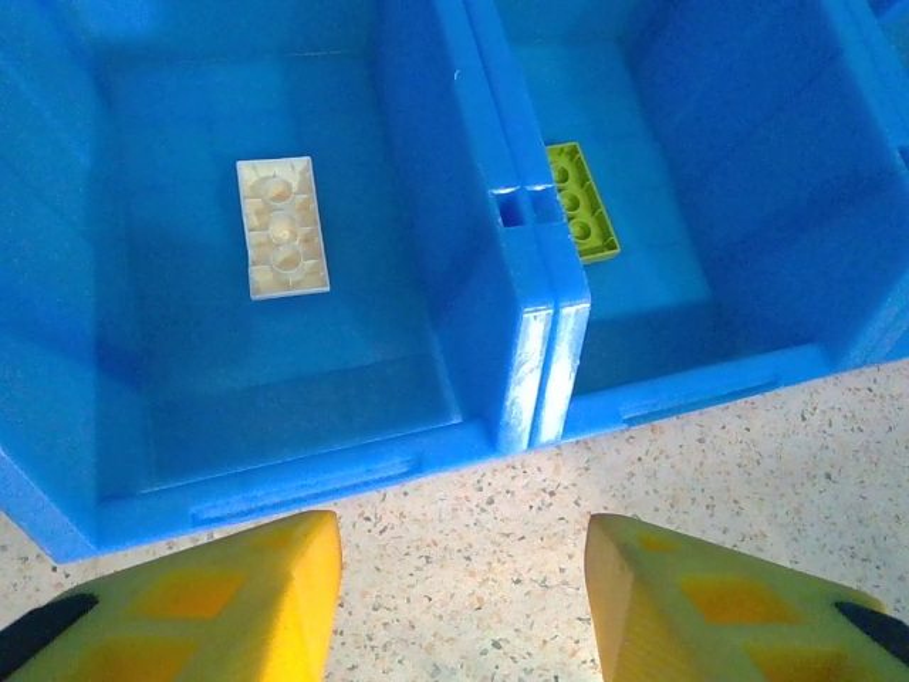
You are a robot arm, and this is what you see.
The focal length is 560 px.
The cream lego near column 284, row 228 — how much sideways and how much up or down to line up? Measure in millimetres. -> Move the gripper 77mm left and 8mm up.
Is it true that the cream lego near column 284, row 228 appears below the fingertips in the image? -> No.
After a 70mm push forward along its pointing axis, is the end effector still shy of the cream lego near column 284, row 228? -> yes
